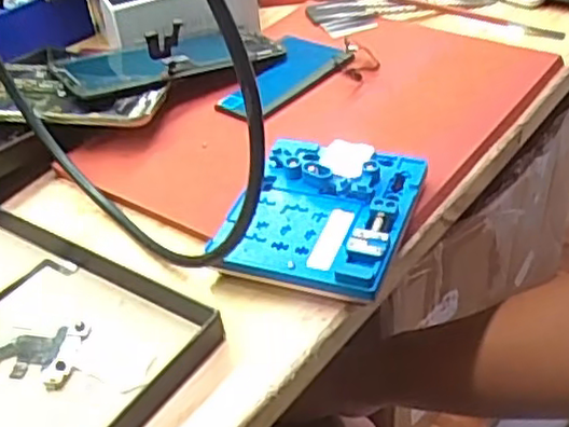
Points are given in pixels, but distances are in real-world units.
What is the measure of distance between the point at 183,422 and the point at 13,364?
79 mm

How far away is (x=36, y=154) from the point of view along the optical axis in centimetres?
39.9

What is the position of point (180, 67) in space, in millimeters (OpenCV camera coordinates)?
(-62, -87, 439)

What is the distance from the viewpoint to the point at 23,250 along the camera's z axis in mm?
365

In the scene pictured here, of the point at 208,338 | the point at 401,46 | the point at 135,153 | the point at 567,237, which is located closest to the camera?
the point at 208,338

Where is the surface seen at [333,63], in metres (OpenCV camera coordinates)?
(0.031, -0.094, 0.461)

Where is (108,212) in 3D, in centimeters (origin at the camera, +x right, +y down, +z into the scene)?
(-9.0, 0.0, 37.7)

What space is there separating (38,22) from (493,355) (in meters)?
0.356

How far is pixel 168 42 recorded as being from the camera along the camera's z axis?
1.417ft

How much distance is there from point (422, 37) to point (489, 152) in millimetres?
133

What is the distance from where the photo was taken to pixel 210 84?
44.0 cm

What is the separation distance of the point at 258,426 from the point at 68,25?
342 millimetres

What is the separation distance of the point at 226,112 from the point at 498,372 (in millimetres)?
224

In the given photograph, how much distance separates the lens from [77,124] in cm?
39.9

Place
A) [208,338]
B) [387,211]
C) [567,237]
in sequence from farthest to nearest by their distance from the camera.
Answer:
[567,237] > [387,211] > [208,338]

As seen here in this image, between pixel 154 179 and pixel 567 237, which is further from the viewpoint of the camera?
pixel 567 237

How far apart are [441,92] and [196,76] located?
0.149 m

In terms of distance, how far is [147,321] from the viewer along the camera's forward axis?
12.62 inches

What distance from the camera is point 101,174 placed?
1.282ft

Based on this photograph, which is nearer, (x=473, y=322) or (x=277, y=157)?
(x=277, y=157)

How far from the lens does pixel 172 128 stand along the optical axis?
421 millimetres

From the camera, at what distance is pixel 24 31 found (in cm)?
48.5

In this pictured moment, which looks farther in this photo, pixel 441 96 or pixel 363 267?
pixel 441 96
